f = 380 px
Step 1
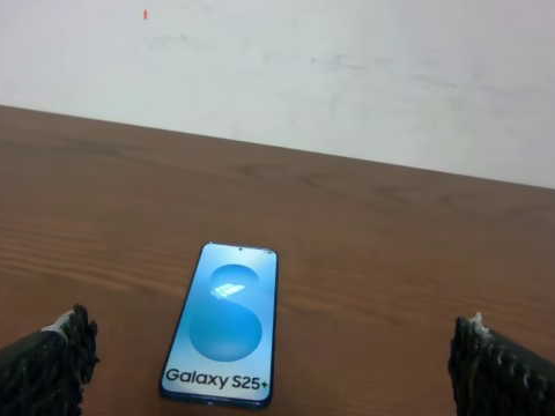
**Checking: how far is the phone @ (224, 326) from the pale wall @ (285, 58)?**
Approx. 40.8 centimeters

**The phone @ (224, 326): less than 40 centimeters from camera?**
Yes

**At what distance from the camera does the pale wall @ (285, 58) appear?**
Approx. 54.9 centimeters

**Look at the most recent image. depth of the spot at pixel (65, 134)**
Approx. 54.5 centimeters

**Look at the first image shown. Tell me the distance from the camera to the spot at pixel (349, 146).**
Approx. 61.9 centimeters

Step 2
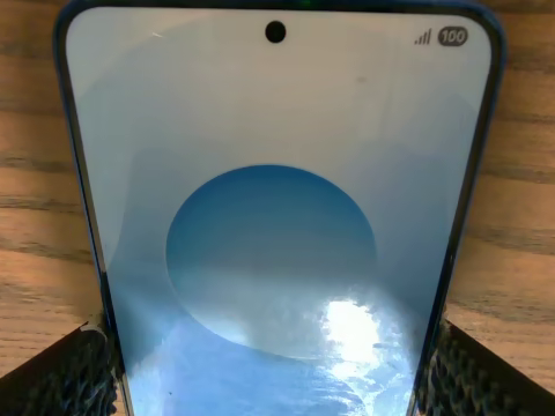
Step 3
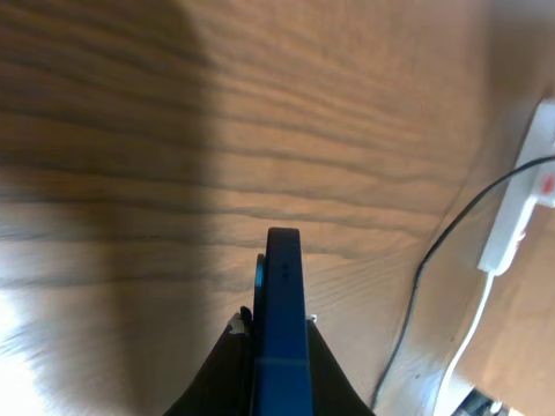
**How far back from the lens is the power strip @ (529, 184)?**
Approx. 41.7 centimeters

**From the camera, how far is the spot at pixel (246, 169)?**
Approx. 14.6 centimeters

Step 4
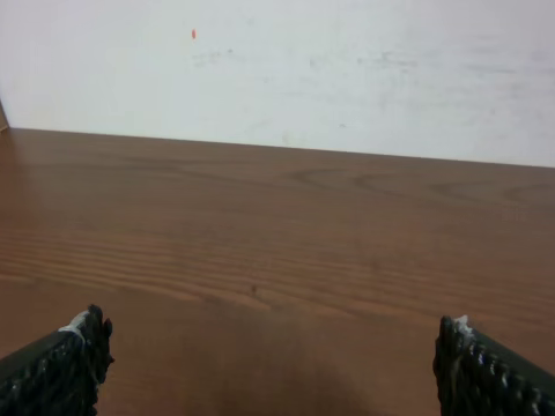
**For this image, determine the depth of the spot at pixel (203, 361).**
Approx. 27.6 centimeters

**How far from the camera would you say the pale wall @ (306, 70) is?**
Approx. 56.0 centimeters

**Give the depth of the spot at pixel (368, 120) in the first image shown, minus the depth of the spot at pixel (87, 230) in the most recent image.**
18.4 centimeters

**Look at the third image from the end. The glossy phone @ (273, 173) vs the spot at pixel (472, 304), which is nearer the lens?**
The glossy phone @ (273, 173)

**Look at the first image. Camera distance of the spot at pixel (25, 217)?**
Approx. 37.6 centimeters

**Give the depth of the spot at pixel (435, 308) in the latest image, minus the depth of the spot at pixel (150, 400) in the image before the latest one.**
17.7 centimeters

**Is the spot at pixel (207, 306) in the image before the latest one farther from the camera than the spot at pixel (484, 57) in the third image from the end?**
Yes

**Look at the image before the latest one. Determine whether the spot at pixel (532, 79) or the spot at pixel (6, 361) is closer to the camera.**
The spot at pixel (6, 361)

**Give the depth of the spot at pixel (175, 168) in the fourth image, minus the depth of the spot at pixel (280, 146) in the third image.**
39.3 centimeters

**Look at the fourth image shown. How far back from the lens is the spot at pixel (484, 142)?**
Approx. 58.3 centimeters

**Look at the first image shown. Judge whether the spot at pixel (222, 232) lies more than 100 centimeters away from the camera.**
No

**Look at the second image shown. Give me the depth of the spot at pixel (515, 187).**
Approx. 8.0 centimeters

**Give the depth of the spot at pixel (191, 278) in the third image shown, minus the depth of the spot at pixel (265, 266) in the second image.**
6.5 centimeters

